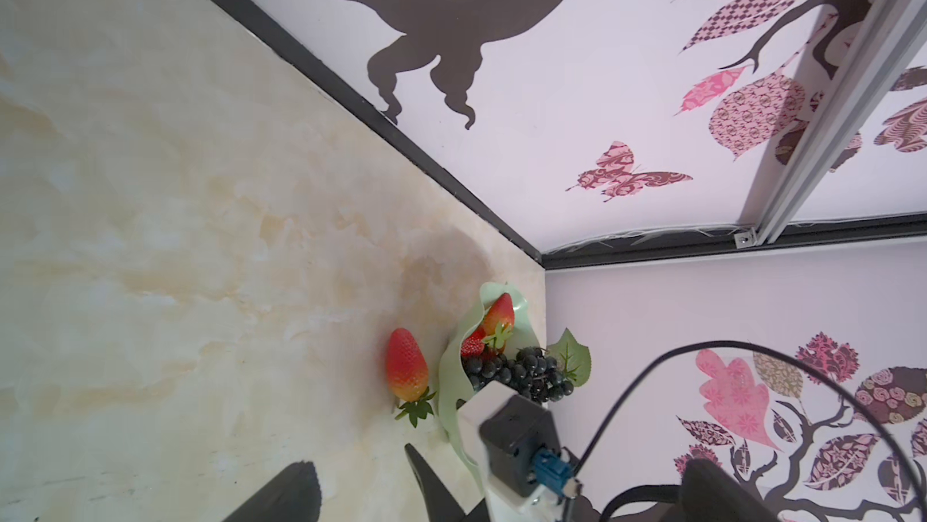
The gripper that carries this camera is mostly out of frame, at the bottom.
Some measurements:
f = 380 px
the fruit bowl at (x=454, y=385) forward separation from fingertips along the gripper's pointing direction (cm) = 22.4
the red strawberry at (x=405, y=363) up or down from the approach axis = down
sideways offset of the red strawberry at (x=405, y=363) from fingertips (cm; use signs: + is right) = -7.7
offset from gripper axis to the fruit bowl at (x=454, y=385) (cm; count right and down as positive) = [-3.8, 17.8]
